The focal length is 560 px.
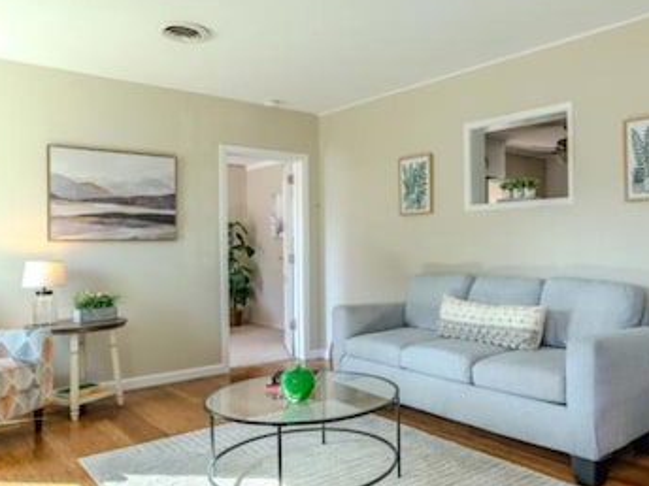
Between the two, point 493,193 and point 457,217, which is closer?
point 457,217

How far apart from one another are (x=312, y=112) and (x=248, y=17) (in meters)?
2.28

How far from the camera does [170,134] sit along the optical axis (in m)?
4.90

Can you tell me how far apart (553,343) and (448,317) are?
72cm

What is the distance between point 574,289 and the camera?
3061 millimetres

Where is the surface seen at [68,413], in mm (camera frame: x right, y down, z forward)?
(-1675, 1160, 4144)

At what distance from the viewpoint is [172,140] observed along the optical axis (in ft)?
16.1

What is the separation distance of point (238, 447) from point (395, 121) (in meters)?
2.89

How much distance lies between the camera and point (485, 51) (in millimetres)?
3648

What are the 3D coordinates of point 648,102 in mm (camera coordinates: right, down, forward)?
(1815, -796, 2875)

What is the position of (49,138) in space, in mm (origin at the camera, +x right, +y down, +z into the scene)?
(-1906, -744, 4472)

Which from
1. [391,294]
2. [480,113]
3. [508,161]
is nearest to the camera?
[480,113]

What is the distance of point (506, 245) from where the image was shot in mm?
3757

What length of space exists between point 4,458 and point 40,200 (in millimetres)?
1856

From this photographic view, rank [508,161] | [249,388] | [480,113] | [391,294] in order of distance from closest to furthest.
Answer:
1. [249,388]
2. [480,113]
3. [391,294]
4. [508,161]

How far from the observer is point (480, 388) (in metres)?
2.91

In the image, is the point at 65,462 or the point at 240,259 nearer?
the point at 65,462

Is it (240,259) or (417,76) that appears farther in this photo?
(240,259)

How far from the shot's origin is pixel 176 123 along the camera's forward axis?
4.93 meters

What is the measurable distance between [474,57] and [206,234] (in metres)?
2.68

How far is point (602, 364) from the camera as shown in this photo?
232cm

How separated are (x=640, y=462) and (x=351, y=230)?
128 inches

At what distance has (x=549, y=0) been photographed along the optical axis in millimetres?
2821
